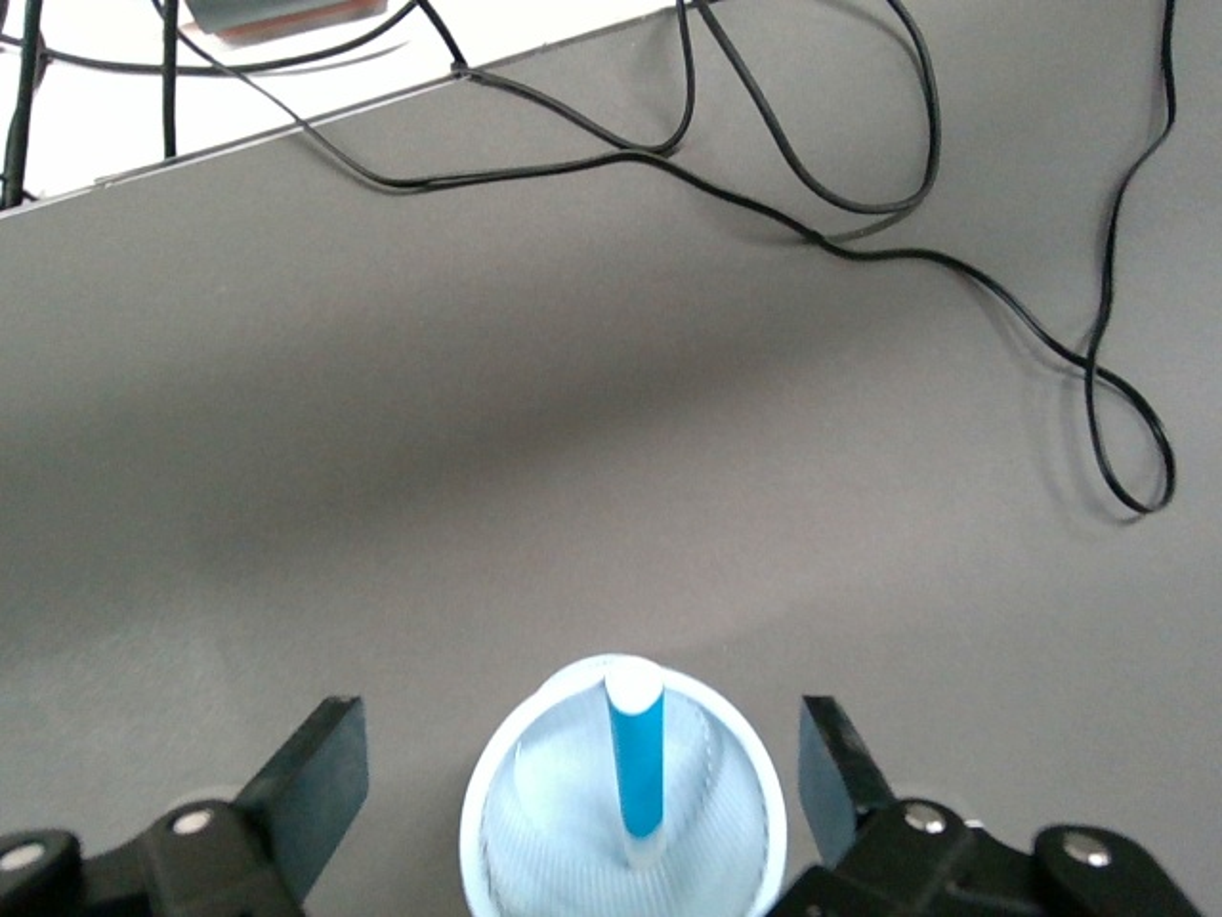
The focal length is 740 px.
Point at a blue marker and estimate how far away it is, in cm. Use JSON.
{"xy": [634, 679], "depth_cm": 18.9}
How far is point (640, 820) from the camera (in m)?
0.241
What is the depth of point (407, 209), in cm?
34.0
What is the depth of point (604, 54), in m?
0.365
